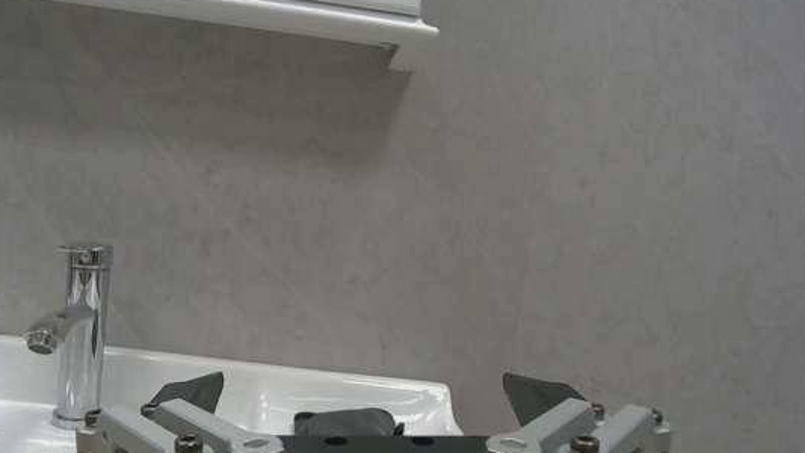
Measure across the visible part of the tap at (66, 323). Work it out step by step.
Actual size ≈ 18.4 cm
Endpoints: (57, 425), (73, 245)
Apparent size = √((73 − 57)² + (425 − 245)²) = 181 px
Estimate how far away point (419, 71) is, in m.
0.674
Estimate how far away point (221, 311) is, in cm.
67.3
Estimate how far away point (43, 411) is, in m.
0.615
